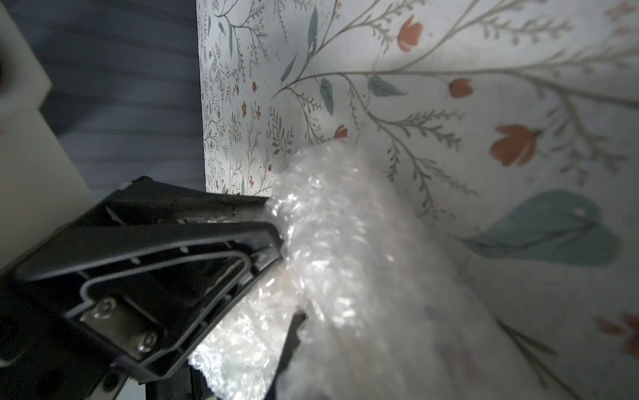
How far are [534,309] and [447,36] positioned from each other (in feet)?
0.281

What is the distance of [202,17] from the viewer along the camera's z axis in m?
0.396

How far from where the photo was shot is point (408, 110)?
92 millimetres

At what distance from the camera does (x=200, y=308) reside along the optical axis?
8.7 centimetres

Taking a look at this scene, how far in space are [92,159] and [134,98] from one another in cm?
14.8

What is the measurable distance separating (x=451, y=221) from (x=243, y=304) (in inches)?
3.52

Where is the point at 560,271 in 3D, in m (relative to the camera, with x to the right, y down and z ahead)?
(0.068, 0.019, 0.060)

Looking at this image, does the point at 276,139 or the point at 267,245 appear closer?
the point at 267,245

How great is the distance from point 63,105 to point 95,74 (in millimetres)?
81

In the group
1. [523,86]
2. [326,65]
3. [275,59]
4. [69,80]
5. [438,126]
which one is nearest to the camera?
[523,86]

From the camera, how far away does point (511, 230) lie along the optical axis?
0.068 metres

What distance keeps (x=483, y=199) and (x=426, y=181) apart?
0.020 metres

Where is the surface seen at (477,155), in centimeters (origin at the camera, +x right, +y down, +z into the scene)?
(5.5, -1.3, 7.4)

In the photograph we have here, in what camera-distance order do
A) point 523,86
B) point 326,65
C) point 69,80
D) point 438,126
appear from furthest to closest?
1. point 69,80
2. point 326,65
3. point 438,126
4. point 523,86

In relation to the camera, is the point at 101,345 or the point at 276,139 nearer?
the point at 101,345

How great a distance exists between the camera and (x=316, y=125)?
0.476ft

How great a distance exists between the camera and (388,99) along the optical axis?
99mm

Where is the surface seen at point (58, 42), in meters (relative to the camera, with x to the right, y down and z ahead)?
(-0.457, -0.261, 0.404)

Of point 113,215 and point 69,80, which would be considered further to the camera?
point 69,80

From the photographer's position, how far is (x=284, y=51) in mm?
171

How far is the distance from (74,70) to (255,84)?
0.457m

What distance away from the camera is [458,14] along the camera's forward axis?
74 mm

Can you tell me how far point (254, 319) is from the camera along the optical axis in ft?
0.323
